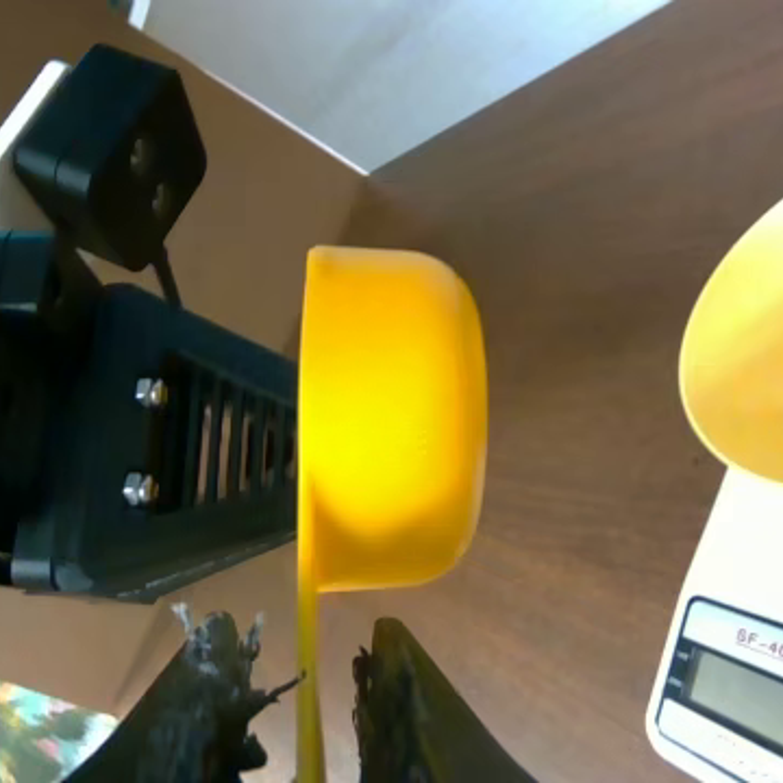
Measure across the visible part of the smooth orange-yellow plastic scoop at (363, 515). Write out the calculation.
Physical size ≈ 2.9 cm
Edge pixels: (299, 515), (477, 515)
Size in pixels = 477 - 299 = 178 px
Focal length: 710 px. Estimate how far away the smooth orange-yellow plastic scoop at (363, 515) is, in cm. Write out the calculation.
Depth = focal length × physical size / size in pixels = 710 × 2.9 / 178 = 11.6 cm
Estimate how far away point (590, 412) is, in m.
0.408
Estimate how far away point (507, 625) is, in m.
0.386
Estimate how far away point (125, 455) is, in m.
0.147
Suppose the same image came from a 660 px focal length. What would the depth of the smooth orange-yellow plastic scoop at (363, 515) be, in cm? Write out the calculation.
Depth = focal length × physical size / size in pixels = 660 × 2.9 / 178 = 10.8 cm
